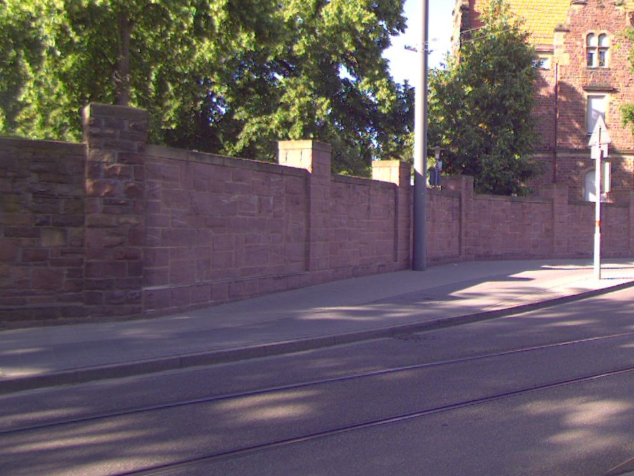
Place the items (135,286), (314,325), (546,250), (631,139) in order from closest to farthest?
1. (314,325)
2. (135,286)
3. (546,250)
4. (631,139)

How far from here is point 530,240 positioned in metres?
22.7

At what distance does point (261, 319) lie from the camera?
912 cm

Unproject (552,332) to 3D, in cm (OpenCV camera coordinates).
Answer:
(325, 126, 886)

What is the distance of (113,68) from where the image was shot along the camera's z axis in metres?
18.5

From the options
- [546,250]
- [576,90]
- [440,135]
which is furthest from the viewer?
[576,90]

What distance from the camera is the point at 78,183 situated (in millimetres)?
9390

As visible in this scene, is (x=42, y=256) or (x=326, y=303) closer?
(x=42, y=256)

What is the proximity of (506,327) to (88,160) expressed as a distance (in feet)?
19.7

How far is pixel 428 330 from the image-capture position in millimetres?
9197

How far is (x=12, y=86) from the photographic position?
16125 millimetres

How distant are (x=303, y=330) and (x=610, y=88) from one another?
3900 cm

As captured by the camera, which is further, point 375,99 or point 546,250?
point 375,99

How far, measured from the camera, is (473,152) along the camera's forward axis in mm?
25344

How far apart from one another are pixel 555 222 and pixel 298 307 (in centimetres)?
1592

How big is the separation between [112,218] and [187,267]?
140 centimetres

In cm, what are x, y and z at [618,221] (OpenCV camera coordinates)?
(1222, -63, 2553)

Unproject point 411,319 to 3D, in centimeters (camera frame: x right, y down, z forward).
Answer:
(136, 113, 950)

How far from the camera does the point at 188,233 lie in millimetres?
10390

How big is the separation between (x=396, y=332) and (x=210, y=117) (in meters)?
31.6

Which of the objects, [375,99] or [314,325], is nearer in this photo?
[314,325]

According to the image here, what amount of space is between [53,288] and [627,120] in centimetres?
3580

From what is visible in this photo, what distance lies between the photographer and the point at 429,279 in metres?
13.8
